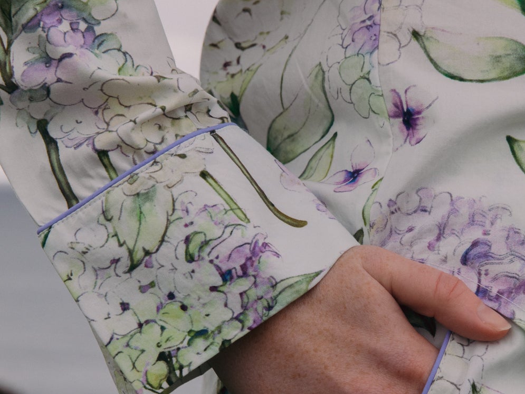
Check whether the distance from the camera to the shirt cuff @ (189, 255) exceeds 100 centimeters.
No

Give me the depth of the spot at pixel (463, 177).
60 centimeters

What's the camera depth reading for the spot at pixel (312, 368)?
59 centimeters

